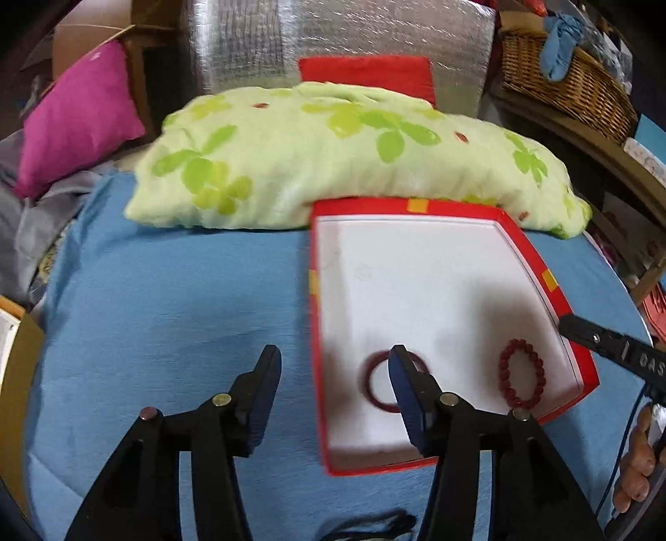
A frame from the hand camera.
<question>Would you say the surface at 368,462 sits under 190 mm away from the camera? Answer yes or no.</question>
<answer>Yes</answer>
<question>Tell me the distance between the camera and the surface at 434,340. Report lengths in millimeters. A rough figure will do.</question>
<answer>194</answer>
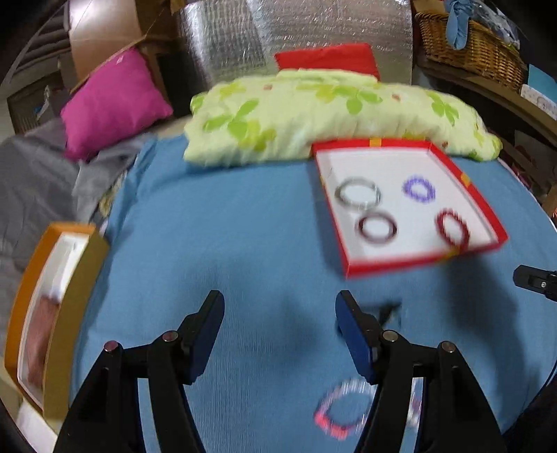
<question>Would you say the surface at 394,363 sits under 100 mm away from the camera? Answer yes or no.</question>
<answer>Yes</answer>
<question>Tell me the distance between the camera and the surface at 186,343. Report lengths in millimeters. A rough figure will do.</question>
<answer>73</answer>
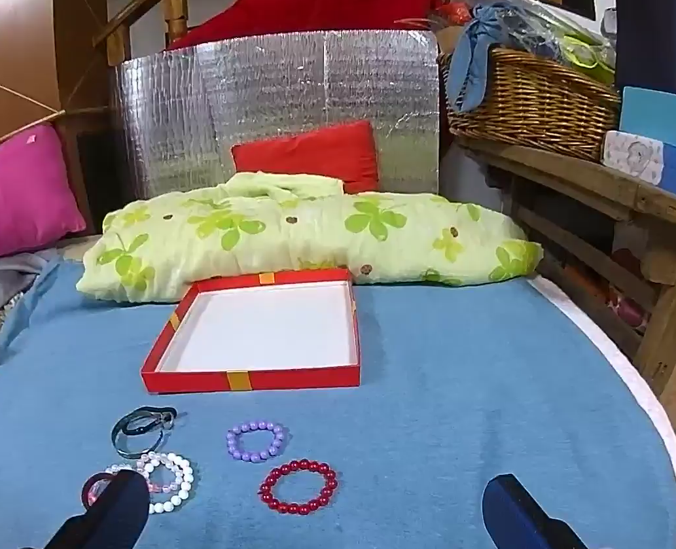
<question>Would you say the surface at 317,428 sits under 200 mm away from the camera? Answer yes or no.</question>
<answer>No</answer>
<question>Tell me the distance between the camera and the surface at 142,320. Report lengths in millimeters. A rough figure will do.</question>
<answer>621</answer>
